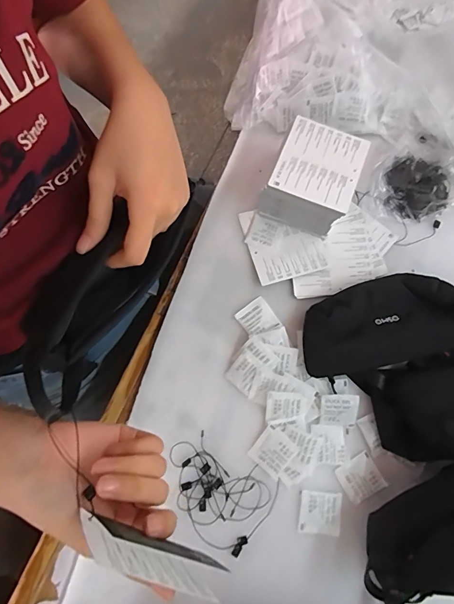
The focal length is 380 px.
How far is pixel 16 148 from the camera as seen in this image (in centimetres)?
23.6

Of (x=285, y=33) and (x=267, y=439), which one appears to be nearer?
(x=267, y=439)

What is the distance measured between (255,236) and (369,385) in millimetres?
214

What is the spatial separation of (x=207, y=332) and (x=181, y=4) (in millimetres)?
1728

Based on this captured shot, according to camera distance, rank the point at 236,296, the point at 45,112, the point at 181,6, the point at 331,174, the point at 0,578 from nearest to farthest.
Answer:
the point at 45,112 < the point at 331,174 < the point at 236,296 < the point at 0,578 < the point at 181,6

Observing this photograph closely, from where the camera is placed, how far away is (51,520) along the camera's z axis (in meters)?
0.247

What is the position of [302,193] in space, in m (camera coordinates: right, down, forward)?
(0.082, -0.118, 0.395)

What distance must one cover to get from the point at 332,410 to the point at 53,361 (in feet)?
0.926

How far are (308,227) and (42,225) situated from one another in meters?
0.281

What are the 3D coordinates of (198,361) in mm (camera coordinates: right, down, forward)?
(-31, 66, 436)

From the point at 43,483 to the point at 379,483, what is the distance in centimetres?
32.7

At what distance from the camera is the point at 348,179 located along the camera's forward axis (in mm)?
399

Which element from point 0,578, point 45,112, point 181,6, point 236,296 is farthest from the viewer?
point 181,6

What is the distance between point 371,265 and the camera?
1.492ft

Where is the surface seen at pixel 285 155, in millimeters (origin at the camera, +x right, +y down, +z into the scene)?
(65, -164, 407)

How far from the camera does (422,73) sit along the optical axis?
0.501m

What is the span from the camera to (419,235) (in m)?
0.473

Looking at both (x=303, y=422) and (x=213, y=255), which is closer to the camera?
(x=303, y=422)

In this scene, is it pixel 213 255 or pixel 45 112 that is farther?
pixel 213 255

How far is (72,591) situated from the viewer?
0.387 meters

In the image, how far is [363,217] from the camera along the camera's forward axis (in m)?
0.471

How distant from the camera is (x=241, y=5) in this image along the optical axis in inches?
57.40

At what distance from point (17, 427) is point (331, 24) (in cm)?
54.4
